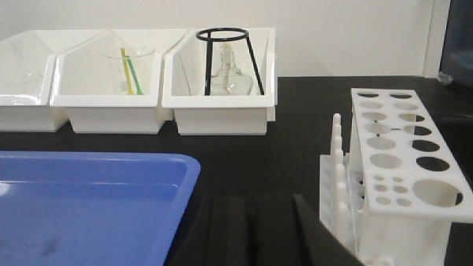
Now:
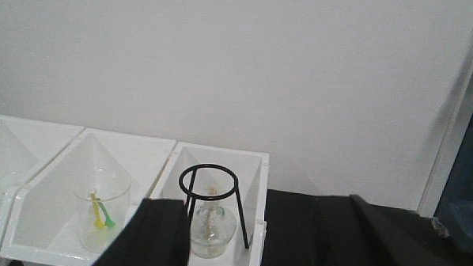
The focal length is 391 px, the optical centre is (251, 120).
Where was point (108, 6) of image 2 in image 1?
out of view
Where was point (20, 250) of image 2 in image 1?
[66, 98]
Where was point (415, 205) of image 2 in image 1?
[420, 68]
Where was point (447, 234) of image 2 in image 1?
[451, 80]
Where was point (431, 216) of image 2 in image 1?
[436, 74]
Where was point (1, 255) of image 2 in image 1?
[50, 104]
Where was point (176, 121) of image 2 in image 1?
[188, 19]
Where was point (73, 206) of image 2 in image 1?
[106, 91]
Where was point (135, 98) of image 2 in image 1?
[148, 1]
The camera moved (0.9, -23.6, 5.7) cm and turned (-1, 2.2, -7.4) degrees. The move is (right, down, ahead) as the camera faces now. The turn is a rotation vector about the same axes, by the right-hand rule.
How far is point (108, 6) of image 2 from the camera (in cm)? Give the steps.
In image 1: out of view, so can't triangulate
Estimated depth ≈ 64.1 cm
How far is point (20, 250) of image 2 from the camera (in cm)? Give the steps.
In image 1: (66, 98)
Lens distortion: small
With the camera's turn undone = (66, 98) rotated by (1, -2.2, 7.4) degrees = (52, 66)
Parallax in y = 66 − 250 = -184 px
Pixels from centre = 66 − 120 = -54 px
Depth = (focal length × move down − pixels from centre × move ahead) / parallax = (391 × (-23.6) − (-54) × 5.7) / (-184) = (-9227.6 − (-307.8)) / (-184) = -8919.8 / (-184) = 48.5 cm
